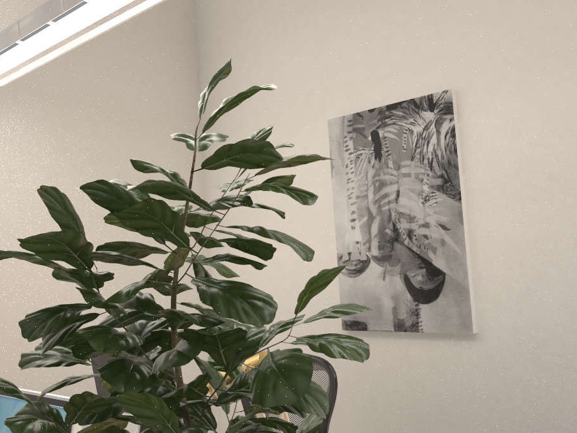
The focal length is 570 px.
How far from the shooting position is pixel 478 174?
2.74 meters

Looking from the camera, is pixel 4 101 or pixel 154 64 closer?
pixel 4 101

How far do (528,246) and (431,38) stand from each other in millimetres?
1149

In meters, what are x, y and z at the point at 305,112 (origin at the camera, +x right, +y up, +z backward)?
(0.10, 0.62, -3.39)

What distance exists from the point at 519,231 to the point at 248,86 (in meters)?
1.93

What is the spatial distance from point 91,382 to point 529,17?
2.88 metres

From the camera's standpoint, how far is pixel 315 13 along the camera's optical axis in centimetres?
336

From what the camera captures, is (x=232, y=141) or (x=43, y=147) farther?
(x=232, y=141)

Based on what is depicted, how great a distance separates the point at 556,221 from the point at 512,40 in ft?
2.83

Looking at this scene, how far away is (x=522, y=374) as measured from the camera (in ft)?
8.47

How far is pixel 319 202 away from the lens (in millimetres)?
3303

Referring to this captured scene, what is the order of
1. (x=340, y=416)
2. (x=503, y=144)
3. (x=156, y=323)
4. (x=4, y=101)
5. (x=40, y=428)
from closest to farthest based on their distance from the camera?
(x=40, y=428)
(x=156, y=323)
(x=503, y=144)
(x=4, y=101)
(x=340, y=416)

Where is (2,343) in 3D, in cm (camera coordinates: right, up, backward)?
(-139, -62, -272)

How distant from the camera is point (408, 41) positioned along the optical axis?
9.79ft

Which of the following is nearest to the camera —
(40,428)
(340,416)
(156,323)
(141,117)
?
(40,428)

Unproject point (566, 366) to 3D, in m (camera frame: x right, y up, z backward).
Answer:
(1.20, -0.65, -2.47)

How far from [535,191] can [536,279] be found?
0.40 m

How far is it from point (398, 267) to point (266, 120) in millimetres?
1293

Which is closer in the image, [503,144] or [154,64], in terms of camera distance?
[503,144]

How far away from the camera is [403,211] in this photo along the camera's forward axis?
9.57 feet

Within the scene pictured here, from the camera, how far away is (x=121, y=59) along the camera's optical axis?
136 inches

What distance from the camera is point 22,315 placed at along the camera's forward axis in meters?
2.81

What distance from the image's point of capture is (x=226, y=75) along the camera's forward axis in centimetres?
87
